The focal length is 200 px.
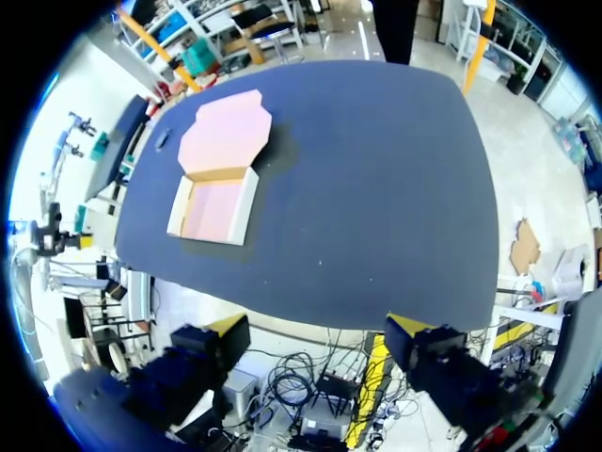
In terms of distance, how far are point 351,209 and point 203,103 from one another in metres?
0.66

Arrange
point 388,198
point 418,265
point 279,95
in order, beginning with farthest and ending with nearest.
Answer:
point 279,95 > point 388,198 > point 418,265

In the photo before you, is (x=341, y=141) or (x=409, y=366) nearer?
(x=409, y=366)

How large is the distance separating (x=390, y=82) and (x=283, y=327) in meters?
1.15

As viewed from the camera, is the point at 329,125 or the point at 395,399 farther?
the point at 395,399

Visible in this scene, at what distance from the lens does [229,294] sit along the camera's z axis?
34.5 centimetres

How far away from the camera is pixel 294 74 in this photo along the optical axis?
42.4cm

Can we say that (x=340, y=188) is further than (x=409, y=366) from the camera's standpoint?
Yes

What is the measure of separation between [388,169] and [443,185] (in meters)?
0.11

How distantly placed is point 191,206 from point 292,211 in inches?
10.29

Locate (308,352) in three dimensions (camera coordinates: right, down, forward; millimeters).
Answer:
(-35, 581, 919)

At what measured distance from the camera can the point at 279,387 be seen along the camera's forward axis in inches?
34.38

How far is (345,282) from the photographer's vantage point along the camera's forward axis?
307 millimetres

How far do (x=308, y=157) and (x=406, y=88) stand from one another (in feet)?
1.10

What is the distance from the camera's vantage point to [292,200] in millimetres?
348

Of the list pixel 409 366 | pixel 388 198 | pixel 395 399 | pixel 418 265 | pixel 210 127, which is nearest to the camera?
pixel 409 366

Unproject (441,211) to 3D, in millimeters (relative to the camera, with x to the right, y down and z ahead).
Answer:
(223, -53, 292)

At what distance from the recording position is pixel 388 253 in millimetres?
301

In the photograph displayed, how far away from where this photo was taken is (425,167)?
1.016 feet

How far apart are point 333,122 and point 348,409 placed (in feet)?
4.17

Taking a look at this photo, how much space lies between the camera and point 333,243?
0.32m

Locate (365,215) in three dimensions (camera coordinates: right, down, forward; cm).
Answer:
(8.4, -4.4, 31.8)

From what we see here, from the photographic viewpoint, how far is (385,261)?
0.30 metres
